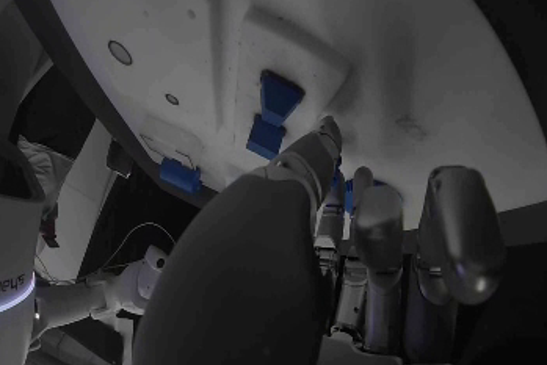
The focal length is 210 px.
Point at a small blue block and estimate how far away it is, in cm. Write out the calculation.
Pixel: (279, 97)
Edge pixels: (264, 118), (285, 80)
Apparent span = sqrt((285 - 264)^2 + (118 - 80)^2) = 43 px
Real span ≈ 2.0 cm
Depth = focal length * real span / apparent span = 210 * 2.0 / 43 = 9.8 cm
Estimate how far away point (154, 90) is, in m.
0.144
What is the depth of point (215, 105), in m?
0.144
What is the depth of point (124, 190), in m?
1.447
